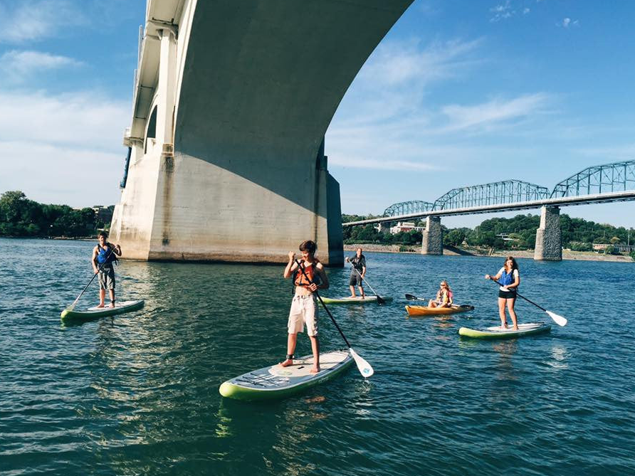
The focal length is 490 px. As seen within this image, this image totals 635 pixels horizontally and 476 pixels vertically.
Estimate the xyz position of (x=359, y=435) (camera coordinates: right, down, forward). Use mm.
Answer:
(555, 2597, 6332)

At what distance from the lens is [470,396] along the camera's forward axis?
809 cm

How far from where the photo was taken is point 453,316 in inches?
682

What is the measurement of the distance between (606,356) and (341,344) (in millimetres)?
6423

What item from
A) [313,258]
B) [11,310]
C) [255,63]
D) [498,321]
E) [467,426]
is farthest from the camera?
[255,63]

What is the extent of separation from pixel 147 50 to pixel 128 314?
36.1m

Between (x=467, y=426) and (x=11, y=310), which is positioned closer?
(x=467, y=426)

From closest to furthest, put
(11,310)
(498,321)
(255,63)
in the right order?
(11,310) < (498,321) < (255,63)

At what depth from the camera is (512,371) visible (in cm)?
993

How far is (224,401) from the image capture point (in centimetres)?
729

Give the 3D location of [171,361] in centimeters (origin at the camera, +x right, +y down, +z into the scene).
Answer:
(-279, 236, 930)

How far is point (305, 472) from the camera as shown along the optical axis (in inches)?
210

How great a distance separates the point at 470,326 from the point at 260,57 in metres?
22.3

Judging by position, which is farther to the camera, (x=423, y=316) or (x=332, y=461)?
(x=423, y=316)

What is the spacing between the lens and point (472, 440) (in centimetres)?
633

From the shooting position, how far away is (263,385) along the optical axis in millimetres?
7529

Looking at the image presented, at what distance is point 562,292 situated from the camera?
3131 cm

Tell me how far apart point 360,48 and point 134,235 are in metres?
19.9

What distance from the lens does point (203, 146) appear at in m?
34.7

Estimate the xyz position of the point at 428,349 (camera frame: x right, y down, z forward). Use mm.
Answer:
(2629, 2655, 11484)

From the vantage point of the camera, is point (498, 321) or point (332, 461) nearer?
point (332, 461)

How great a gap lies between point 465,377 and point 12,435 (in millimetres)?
7378

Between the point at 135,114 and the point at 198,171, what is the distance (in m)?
34.2
